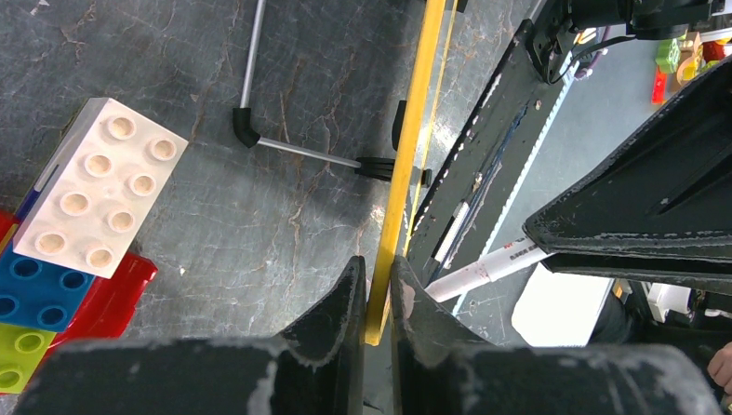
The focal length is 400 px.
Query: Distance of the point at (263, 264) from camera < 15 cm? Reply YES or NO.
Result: NO
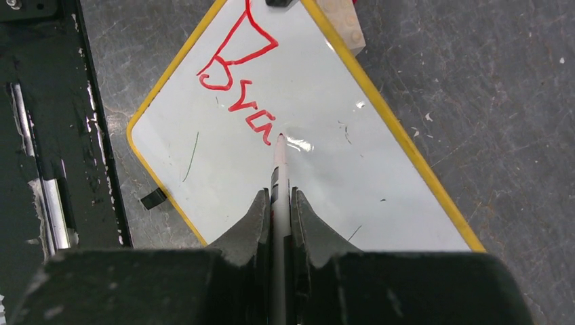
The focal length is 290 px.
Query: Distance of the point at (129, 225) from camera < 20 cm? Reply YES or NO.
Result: NO
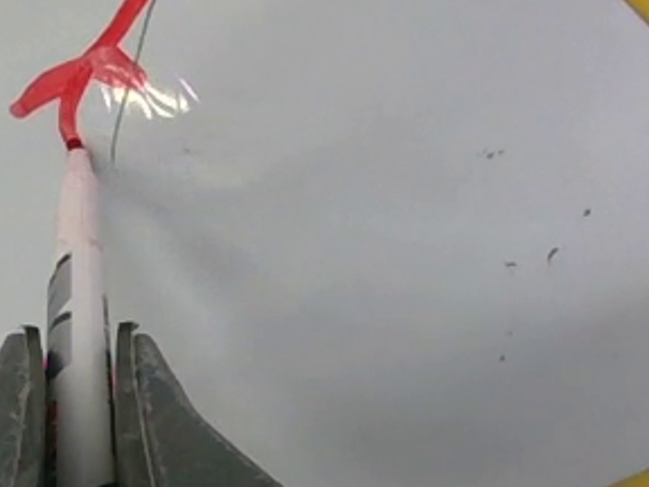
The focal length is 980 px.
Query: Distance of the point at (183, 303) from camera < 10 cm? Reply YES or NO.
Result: NO
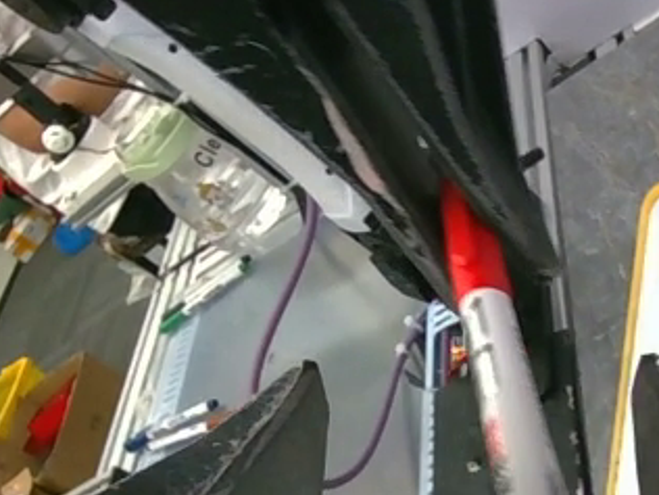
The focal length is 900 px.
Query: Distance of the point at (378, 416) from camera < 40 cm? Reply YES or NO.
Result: NO
